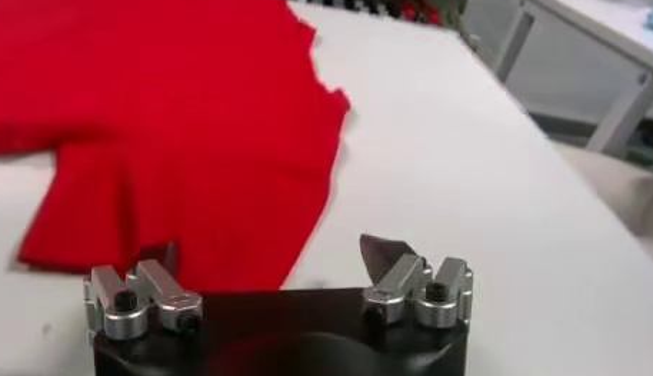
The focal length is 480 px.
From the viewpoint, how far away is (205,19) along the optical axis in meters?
0.519

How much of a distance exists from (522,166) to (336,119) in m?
0.158

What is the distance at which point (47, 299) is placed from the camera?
0.661ft

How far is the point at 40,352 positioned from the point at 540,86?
2551 millimetres

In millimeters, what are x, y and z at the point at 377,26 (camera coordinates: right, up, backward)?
(68, 217, -641)

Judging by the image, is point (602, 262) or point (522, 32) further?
point (522, 32)

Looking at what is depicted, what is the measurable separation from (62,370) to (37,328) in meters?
0.024

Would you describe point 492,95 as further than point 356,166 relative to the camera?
Yes

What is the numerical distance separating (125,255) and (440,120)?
12.22 inches

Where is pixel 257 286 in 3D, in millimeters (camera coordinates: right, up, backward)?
(-35, -49, -237)

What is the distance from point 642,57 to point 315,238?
87.8 centimetres

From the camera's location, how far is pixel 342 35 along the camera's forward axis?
582mm

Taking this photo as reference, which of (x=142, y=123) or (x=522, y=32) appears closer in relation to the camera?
(x=142, y=123)

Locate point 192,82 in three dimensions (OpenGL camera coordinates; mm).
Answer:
(-113, 89, -388)

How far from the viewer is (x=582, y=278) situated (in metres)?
0.303

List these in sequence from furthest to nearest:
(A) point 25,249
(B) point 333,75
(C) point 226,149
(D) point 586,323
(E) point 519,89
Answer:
(E) point 519,89
(B) point 333,75
(C) point 226,149
(D) point 586,323
(A) point 25,249

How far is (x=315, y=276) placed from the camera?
0.254 meters

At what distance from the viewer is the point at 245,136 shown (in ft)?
1.102

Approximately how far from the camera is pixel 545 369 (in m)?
0.240

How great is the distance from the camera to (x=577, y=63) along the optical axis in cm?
233.0

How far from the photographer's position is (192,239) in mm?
246

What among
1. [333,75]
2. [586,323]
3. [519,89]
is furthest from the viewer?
[519,89]

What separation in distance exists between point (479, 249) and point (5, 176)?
0.286 m
